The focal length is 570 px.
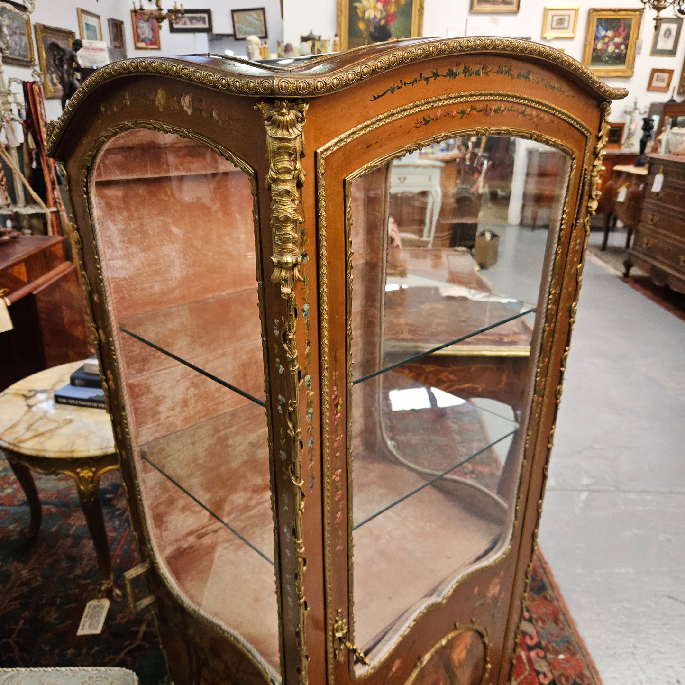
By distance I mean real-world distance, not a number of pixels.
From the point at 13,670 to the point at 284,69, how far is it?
1.22 metres

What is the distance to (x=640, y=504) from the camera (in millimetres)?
2590

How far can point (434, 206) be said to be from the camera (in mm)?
1141

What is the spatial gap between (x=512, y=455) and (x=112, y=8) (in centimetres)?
765

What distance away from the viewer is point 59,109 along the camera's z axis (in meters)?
5.20

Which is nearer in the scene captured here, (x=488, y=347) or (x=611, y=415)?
(x=488, y=347)

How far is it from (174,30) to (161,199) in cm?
833

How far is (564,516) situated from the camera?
8.23 feet

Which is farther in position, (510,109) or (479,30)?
(479,30)

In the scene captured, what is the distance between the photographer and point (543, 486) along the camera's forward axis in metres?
1.32

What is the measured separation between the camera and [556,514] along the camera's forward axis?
8.28 feet

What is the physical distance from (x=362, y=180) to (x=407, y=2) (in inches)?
264

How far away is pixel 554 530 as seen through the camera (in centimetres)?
242

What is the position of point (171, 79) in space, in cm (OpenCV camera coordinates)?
(-22, -34, 73)

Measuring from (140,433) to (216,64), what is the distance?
0.84 metres

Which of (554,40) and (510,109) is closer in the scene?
(510,109)

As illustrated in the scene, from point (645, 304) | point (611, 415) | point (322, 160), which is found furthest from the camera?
point (645, 304)

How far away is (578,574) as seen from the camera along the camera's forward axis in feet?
7.16

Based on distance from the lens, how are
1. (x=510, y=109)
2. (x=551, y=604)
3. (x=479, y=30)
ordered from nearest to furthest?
(x=510, y=109), (x=551, y=604), (x=479, y=30)

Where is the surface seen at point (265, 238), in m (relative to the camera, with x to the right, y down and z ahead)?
(-0.09, -0.13, 0.69)

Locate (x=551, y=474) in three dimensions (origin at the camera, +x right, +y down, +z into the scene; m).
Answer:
(1.04, 0.65, 2.81)

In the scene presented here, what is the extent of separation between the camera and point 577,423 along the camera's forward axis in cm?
325

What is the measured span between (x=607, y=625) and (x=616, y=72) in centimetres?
764
